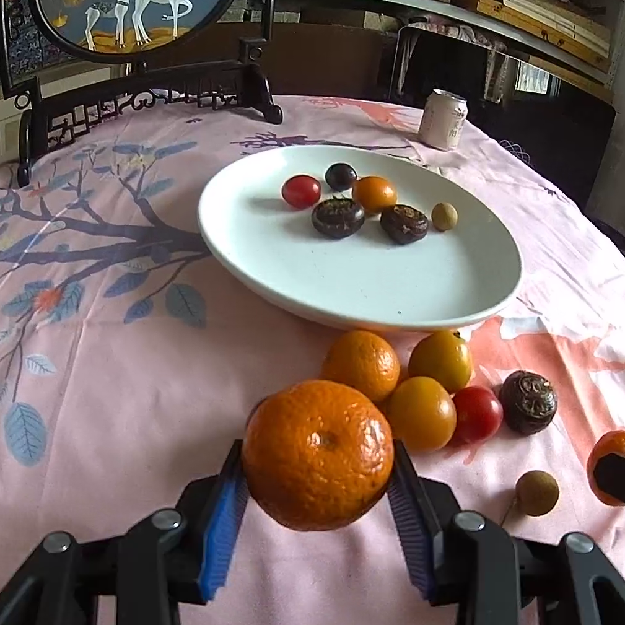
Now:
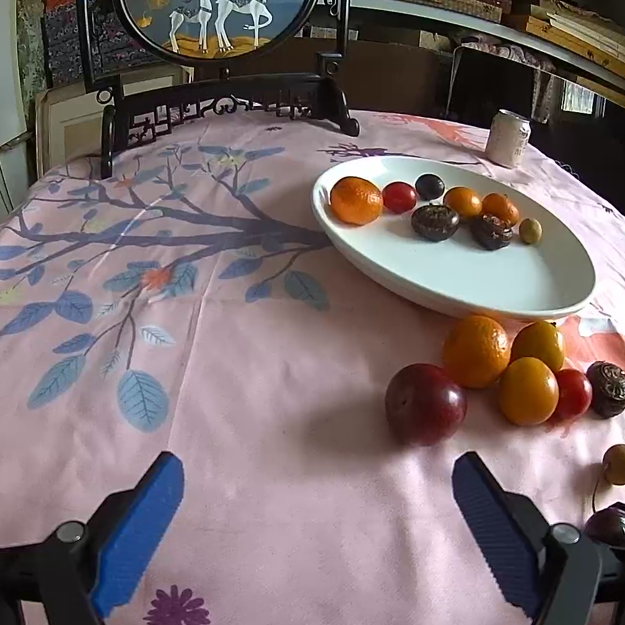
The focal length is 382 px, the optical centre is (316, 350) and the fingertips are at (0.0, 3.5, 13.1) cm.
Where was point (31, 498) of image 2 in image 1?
out of view
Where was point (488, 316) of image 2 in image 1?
[372, 331]
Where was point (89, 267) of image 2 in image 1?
out of view
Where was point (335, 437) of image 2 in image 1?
[199, 471]
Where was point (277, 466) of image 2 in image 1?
[141, 502]
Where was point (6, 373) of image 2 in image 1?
out of view
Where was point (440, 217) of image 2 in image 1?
[341, 212]
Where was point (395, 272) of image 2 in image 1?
[266, 283]
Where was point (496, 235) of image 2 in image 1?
[407, 228]
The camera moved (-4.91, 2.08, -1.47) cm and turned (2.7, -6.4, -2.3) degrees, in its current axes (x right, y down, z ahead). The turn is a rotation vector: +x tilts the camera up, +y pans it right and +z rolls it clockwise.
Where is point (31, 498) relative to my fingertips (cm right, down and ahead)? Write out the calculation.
Same point in image 1: out of view, so can't triangulate
Depth ≈ 14.2 cm
Right of the camera ≈ -14.4 cm
Down from the camera ≈ 7.5 cm
From the fingertips = (right, down, depth) − fingertips = (-14.4, 7.5, 14.2) − (0.0, 3.5, 13.1) = (-14.4, 4.0, 1.1) cm
Would closing now pinch that exact spot? no
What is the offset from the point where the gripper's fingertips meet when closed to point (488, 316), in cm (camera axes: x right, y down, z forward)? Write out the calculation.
Same point in image 1: (372, 331)
Lens distortion: too large to triangulate
Depth ≈ 20.9 cm
Right of the camera ≈ 10.2 cm
Down from the camera ≈ -2.0 cm
From the fingertips = (right, down, depth) − fingertips = (10.2, -2.0, 20.9) − (0.0, 3.5, 13.1) = (10.2, -5.5, 7.8) cm
Would closing now pinch that exact spot? no
